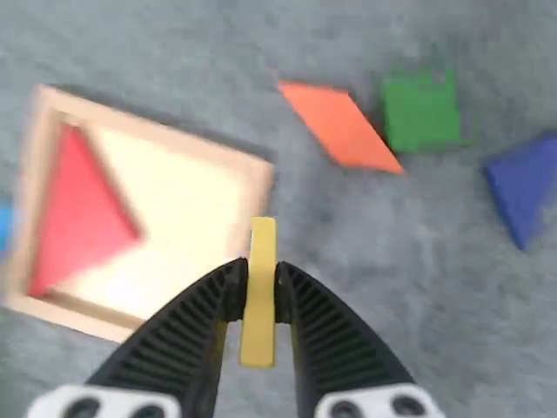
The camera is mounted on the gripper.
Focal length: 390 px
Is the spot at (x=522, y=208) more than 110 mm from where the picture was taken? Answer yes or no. Yes.
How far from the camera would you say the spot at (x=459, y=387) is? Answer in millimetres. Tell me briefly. Its depth is about 235 mm.
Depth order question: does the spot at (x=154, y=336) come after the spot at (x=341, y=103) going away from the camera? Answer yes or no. No.
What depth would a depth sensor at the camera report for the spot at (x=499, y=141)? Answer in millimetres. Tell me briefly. About 214 mm from the camera.
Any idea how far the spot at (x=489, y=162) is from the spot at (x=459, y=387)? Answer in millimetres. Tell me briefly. 133 mm or so.
